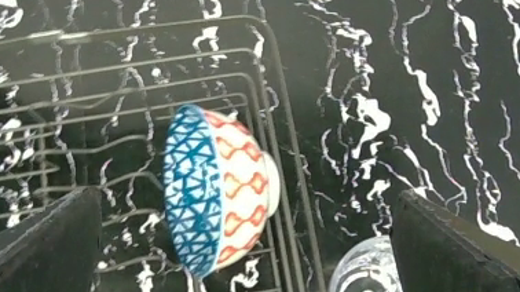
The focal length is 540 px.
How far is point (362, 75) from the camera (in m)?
0.485
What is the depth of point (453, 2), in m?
0.508
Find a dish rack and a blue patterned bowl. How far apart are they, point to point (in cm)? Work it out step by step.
Dish rack: pixel (17, 121), depth ≈ 47.3 cm
Blue patterned bowl: pixel (222, 183), depth ≈ 32.4 cm
Difference in the image plane ≈ 19.2 cm
Depth difference = 47.3 - 32.4 = 14.9 cm
Distance = √(difference in the image plane² + depth difference²) = √(19.2² + 14.9²) = 24.3 cm
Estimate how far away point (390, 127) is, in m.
0.471
